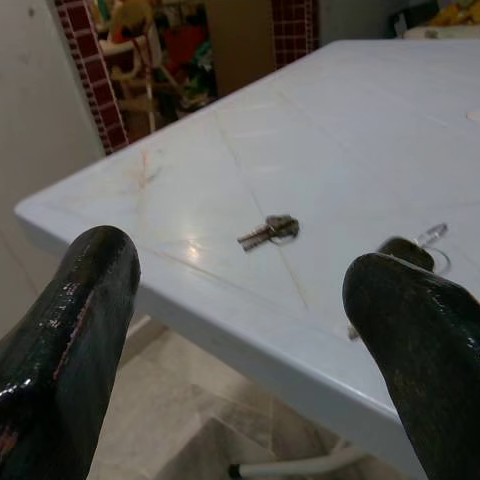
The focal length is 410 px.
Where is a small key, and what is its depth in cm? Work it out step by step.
Position in the image: (279, 225)
Endpoints: (237, 239), (298, 222)
Apparent size = sqrt((298 - 237)^2 + (239 - 222)^2) = 63 px
True size ≈ 5.2 cm
Distance from the camera = focal length * true size / apparent size = 410 * 5.2 / 63 = 33.8 cm
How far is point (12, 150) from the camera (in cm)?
85.1
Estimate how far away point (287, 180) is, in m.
0.41
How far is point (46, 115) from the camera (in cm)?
87.3
